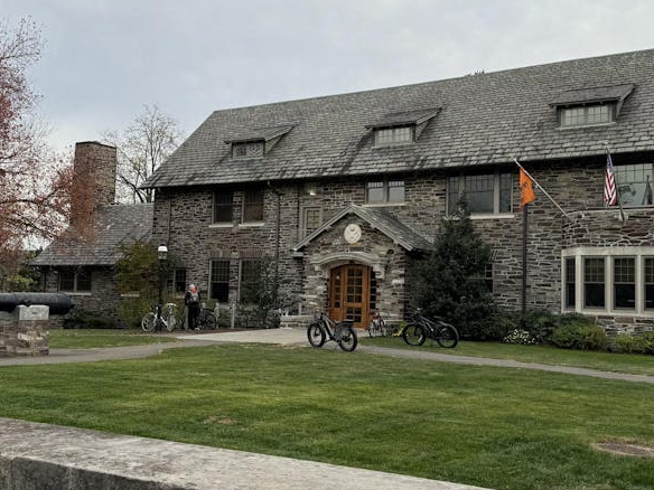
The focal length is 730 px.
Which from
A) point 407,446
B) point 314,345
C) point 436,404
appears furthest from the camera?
point 314,345

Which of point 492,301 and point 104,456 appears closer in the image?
point 104,456

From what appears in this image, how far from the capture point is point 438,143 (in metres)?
26.2

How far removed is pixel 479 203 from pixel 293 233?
7372mm

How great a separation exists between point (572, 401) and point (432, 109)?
20.1 meters

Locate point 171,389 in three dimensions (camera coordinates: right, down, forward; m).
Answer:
(-1.83, 1.71, 8.66)

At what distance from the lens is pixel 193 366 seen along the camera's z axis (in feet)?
39.1

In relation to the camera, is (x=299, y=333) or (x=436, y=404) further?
(x=299, y=333)

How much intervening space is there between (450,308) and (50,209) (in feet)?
49.3

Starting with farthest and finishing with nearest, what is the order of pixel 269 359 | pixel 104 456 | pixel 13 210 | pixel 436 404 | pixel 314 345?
pixel 13 210 → pixel 314 345 → pixel 269 359 → pixel 436 404 → pixel 104 456

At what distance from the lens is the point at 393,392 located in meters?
9.59

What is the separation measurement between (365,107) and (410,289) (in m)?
9.38

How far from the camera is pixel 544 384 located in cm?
1155

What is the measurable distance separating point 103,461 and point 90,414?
4048 millimetres

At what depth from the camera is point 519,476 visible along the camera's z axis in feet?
16.4

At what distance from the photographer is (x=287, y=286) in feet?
91.8

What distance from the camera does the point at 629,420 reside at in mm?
8014

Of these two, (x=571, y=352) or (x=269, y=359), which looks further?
(x=571, y=352)

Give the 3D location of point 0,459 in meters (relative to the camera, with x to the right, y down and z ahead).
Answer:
(-1.34, 0.88, 3.01)

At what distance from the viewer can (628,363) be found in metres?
17.2

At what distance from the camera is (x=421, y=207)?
25.9 m

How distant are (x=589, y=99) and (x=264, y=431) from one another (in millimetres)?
20555

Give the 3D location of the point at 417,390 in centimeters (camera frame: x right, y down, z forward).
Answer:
(122, 197, 988)
